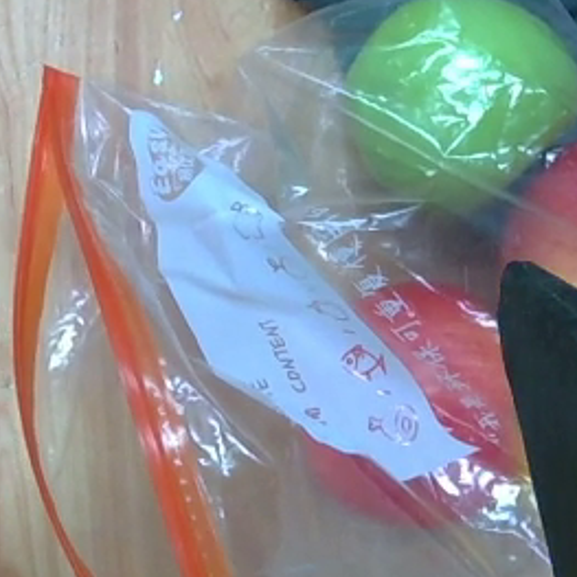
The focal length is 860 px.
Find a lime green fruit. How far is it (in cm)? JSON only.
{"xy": [464, 84], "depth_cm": 27.1}
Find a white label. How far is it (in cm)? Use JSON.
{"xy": [277, 332], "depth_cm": 24.1}
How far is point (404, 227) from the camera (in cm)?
27.5
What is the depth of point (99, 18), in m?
0.33
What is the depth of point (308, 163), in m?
0.28
